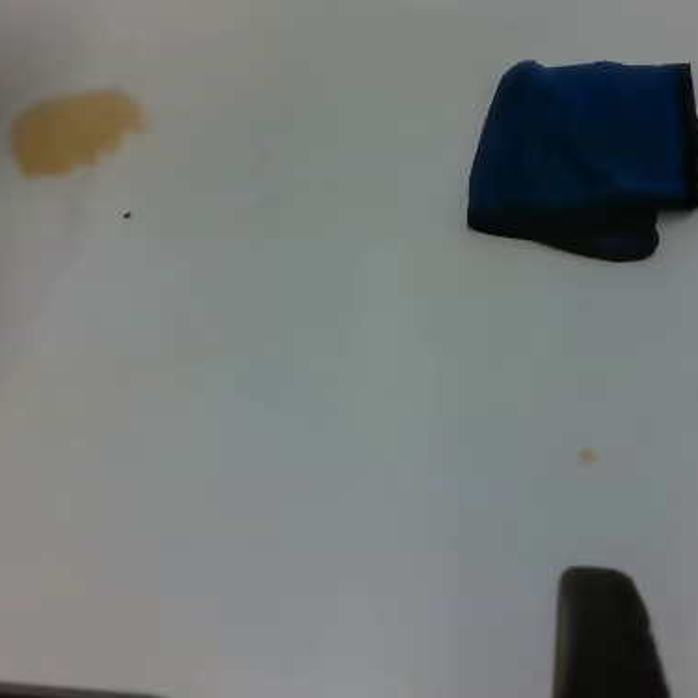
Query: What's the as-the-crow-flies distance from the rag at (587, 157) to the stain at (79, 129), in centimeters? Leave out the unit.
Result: 27.6
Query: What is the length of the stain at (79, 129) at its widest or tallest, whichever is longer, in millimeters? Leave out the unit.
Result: 73
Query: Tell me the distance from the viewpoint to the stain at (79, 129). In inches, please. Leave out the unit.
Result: 24.6
